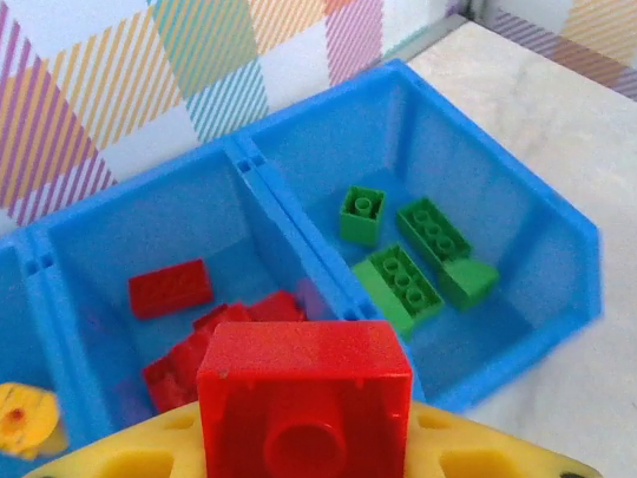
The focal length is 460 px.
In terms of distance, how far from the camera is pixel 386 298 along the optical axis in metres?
0.34

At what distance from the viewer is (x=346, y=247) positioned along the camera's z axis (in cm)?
40.9

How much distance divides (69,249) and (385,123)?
27.1cm

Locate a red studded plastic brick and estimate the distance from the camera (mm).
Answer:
(303, 399), 67 mm

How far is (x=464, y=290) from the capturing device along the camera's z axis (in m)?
0.35

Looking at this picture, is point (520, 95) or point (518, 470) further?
point (520, 95)

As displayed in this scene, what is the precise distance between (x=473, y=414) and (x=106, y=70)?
375mm

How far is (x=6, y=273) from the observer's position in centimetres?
29.9

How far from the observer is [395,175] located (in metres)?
0.44

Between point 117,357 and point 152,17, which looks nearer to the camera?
point 117,357

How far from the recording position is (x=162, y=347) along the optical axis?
0.36 meters

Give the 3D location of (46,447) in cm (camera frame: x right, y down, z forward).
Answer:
(-18.9, 14.5, 30.8)

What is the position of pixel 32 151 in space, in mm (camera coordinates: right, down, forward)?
(-220, -67, 347)

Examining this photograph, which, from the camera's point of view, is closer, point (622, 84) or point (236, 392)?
point (236, 392)

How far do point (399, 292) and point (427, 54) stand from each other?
33.8cm

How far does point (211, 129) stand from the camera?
0.46 m

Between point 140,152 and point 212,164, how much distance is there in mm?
120

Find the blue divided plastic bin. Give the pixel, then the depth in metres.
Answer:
(526, 352), 0.297 metres

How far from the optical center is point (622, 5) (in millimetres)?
527
